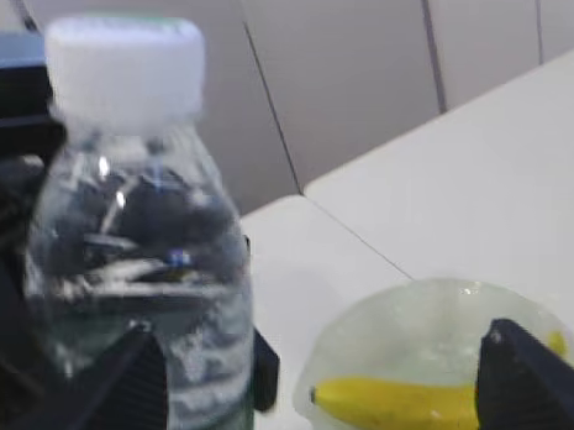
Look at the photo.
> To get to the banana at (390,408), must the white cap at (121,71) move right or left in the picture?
right
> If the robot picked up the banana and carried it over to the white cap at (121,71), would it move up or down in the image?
up
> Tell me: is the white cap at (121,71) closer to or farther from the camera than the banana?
closer
